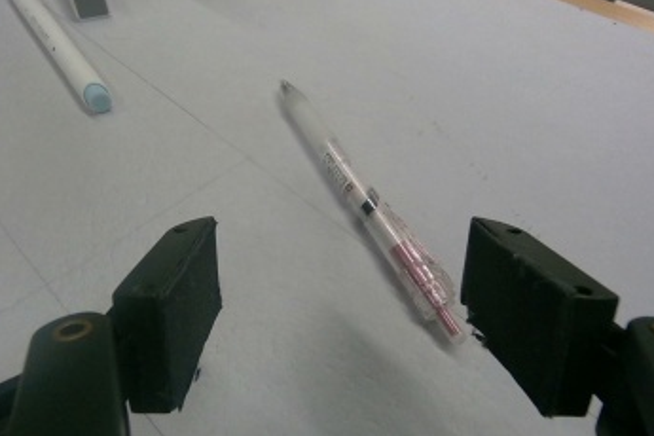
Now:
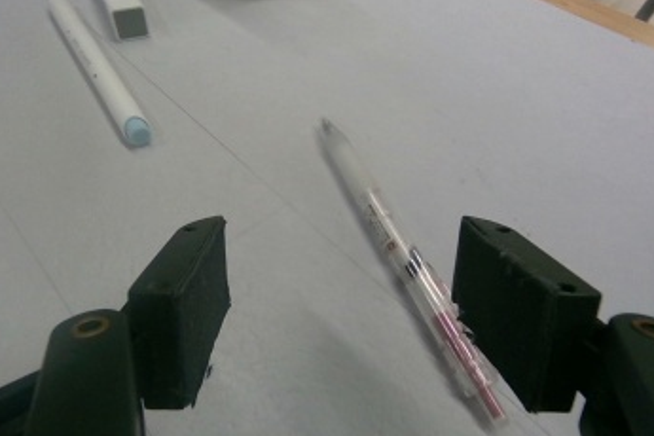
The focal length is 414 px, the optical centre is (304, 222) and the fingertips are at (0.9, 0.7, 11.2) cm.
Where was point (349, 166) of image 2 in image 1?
[308, 122]
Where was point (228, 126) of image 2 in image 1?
[189, 91]
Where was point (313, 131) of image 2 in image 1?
[272, 92]
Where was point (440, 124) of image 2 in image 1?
[397, 84]
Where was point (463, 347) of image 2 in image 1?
[419, 272]
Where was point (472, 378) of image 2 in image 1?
[429, 300]
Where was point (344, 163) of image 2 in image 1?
[303, 120]
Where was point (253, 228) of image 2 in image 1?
[214, 181]
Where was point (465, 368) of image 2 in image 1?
[421, 291]
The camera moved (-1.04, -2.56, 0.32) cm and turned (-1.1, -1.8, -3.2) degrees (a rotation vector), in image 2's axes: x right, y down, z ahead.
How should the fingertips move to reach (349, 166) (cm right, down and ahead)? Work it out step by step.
Same point in image 1: (308, 122)
Lens distortion: small
Without the rotation = (308, 122) rotated by (1.1, 1.8, 3.2) degrees = (327, 114)
Shift in y = 114 - 166 = -52 px
Pixels from centre = 114 - 222 = -108 px
Depth = (focal length × move down - pixels from centre × move ahead) / shift = (414 × (-2.56) - (-108) × 0.32) / (-52) = (-1059.84 - (-34.56)) / (-52) = -1025.28 / (-52) = 19.7 cm
Right of the camera = (x - centre x) × depth / focal length = (349 - 304) × 19.7 / 414 = 2.1 cm
Down from the camera = (y - centre y) × depth / focal length = (166 - 222) × 19.7 / 414 = -2.7 cm
Offset = (right, down, depth) - fingertips = (2.1, -2.7, 19.7) - (0.9, 0.7, 11.2) = (1.2, -3.4, 8.5) cm
Between the fingers? no
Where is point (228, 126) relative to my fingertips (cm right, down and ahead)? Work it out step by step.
Same point in image 1: (189, 91)
Lens distortion: small
Without the rotation = (189, 91) rotated by (1.1, 1.8, 3.2) degrees = (210, 77)
Shift in y = 77 - 126 = -49 px
Pixels from centre = 77 - 222 = -145 px
Depth = (focal length × move down - pixels from centre × move ahead) / shift = (414 × (-2.56) - (-145) × 0.32) / (-49) = (-1059.84 - (-46.4)) / (-49) = -1013.44 / (-49) = 20.7 cm
Right of the camera = (x - centre x) × depth / focal length = (228 - 304) × 20.7 / 414 = -3.8 cm
Down from the camera = (y - centre y) × depth / focal length = (126 - 222) × 20.7 / 414 = -4.8 cm
Offset = (right, down, depth) - fingertips = (-3.8, -4.8, 20.7) - (0.9, 0.7, 11.2) = (-4.7, -5.5, 9.5) cm
Between the fingers? no
